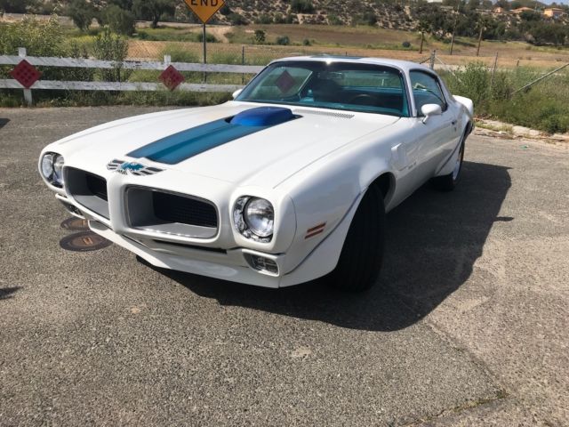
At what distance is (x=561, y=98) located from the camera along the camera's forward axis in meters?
11.8

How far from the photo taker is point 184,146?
2803mm

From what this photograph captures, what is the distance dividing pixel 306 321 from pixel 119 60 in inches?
410

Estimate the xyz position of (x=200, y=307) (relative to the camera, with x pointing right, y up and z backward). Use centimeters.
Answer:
(-49, -54, -283)

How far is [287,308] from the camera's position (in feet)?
9.39

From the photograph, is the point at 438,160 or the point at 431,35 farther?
the point at 431,35

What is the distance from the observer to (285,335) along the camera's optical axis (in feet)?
8.52

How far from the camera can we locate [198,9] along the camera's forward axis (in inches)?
474

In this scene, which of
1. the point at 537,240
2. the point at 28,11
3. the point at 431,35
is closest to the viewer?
the point at 537,240

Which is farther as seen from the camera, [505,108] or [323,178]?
[505,108]

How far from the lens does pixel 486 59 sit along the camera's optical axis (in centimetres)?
4491

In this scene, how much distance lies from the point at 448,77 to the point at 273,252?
13372mm

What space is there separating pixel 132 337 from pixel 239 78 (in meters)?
12.7

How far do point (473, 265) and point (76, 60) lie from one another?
972 centimetres

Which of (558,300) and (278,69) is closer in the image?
(558,300)

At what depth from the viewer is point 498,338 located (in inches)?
104

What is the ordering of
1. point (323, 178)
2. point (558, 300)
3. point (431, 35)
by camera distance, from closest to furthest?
point (323, 178), point (558, 300), point (431, 35)

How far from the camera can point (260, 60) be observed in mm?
16984

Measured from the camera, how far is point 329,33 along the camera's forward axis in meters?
74.9

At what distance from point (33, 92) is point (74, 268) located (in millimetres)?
8834

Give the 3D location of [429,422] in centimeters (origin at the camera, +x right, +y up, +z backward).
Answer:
(60, -86, -202)

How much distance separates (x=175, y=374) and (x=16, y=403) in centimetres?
66

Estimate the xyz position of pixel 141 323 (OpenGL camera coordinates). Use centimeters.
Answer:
(-78, -60, -266)
